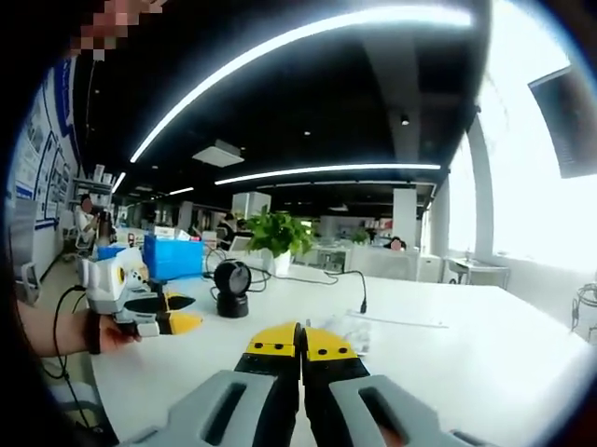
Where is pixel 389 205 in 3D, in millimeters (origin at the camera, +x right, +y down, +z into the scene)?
(2096, -647, 4931)

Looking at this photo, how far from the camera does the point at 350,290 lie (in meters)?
0.76

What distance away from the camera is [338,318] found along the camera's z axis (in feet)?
1.46

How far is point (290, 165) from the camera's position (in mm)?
4482

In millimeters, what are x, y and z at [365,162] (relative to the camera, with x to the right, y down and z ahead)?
(1162, -1427, 3914)

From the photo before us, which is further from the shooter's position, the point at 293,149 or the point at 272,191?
the point at 272,191

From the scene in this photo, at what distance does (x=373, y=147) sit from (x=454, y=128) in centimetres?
160.8

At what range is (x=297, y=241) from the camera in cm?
92.4

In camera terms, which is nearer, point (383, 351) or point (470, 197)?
point (383, 351)

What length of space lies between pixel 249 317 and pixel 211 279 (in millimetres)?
338

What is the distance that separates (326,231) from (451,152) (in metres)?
3.59

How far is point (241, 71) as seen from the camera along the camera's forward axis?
1739 mm

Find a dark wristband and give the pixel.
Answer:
(92, 332)

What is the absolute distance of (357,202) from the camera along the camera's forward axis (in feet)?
16.65

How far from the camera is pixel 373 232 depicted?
4.93 metres

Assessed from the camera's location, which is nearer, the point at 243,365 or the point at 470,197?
the point at 243,365

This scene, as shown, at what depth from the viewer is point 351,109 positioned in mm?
2443

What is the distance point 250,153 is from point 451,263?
165.32 inches
